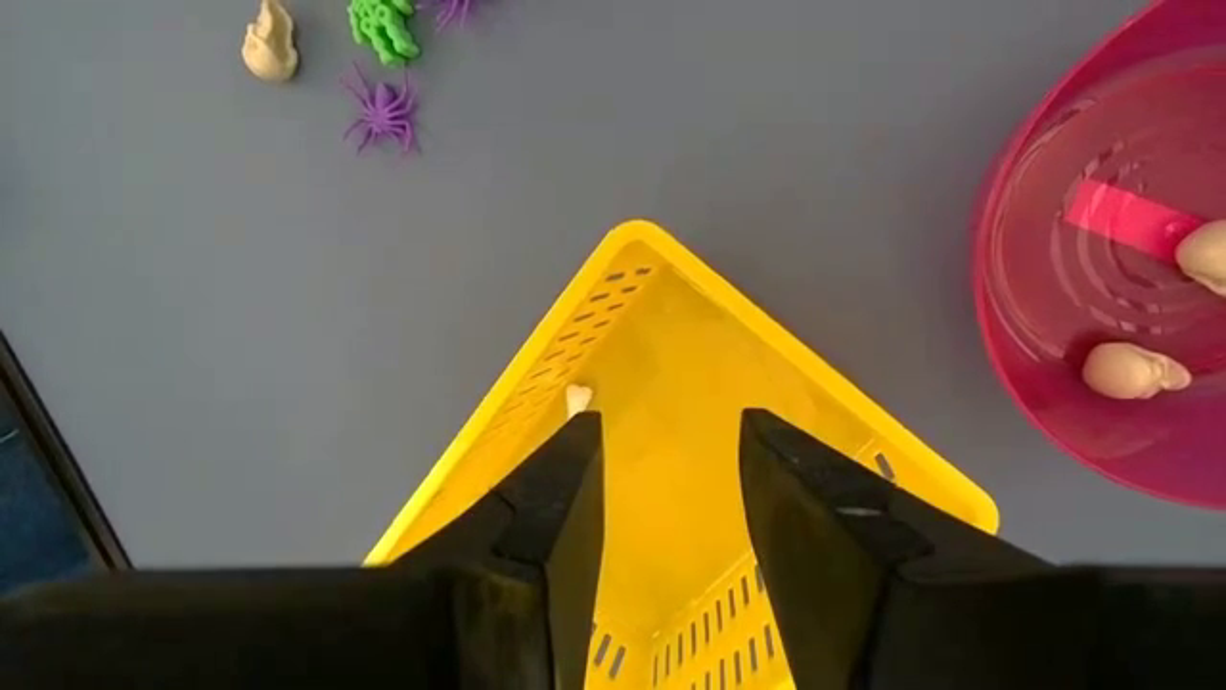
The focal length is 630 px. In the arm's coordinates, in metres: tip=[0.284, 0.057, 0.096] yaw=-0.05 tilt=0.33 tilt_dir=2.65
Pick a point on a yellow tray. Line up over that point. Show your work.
Yellow tray: pixel (669, 384)
Going straight down, the gripper lands at: (732, 336)
Offset right in the picture ≈ -0.019 m
Offset up in the picture ≈ -0.018 m
Picture right, in the arm's axes = (cos(yaw), sin(yaw)) = (cos(-0.05), sin(-0.05)) = (0.999, -0.050)
Picture up, in the arm's axes = (-sin(yaw), cos(yaw)) = (0.050, 0.999)
Move = offset right * picture right + offset up * picture up = -0.019 * (0.999, -0.050) + (-0.018) * (0.050, 0.999) = (-0.020, -0.017) m
New position = tip + move = (0.284, 0.057) + (-0.020, -0.017) = (0.264, 0.040) m
Distance to move = sqrt((-0.020)^2 + (-0.017)^2) = 0.026 m
Lined up before moving (within 0.02 m)? 0.026 >= 0.02, so no
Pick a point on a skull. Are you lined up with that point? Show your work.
Skull: pixel (1123, 370)
Going straight down, the gripper lands at: (732, 336)
Offset right in the picture ≈ 0.103 m
Offset up in the picture ≈ -0.001 m
Picture right, in the arm's axes = (cos(yaw), sin(yaw)) = (cos(-0.05), sin(-0.05)) = (0.999, -0.050)
Picture up, in the arm's axes = (-sin(yaw), cos(yaw)) = (0.050, 0.999)
Move = offset right * picture right + offset up * picture up = 0.103 * (0.999, -0.050) + (-0.001) * (0.050, 0.999) = (0.103, -0.006) m
New position = tip + move = (0.284, 0.057) + (0.103, -0.006) = (0.387, 0.051) m
Distance to move = sqrt(0.103^2 + (-0.006)^2) = 0.103 m
Lined up (within 0.02 m)? 0.103 >= 0.02, so no
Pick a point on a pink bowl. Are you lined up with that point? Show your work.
Pink bowl: pixel (1073, 384)
Going straight down, the gripper lands at: (732, 336)
Offset right in the picture ≈ 0.095 m
Offset up in the picture ≈ -0.007 m
Picture right, in the arm's axes = (cos(yaw), sin(yaw)) = (cos(-0.05), sin(-0.05)) = (0.999, -0.050)
Picture up, in the arm's axes = (-sin(yaw), cos(yaw)) = (0.050, 0.999)
Move = offset right * picture right + offset up * picture up = 0.095 * (0.999, -0.050) + (-0.007) * (0.050, 0.999) = (0.095, -0.012) m
New position = tip + move = (0.284, 0.057) + (0.095, -0.012) = (0.379, 0.045) m
Distance to move = sqrt(0.095^2 + (-0.012)^2) = 0.096 m
Lined up (within 0.02 m)? 0.096 >= 0.02, so no
